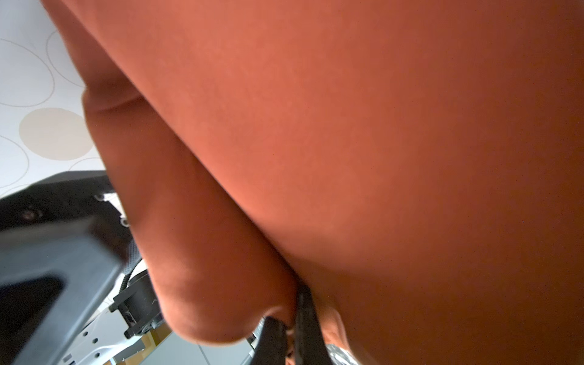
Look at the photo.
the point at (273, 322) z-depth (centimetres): 7.1
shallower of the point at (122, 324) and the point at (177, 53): point at (177, 53)
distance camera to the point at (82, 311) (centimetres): 6.2
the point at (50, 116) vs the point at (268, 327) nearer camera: point at (268, 327)
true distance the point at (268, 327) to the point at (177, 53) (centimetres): 8.0
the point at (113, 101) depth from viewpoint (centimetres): 6.4
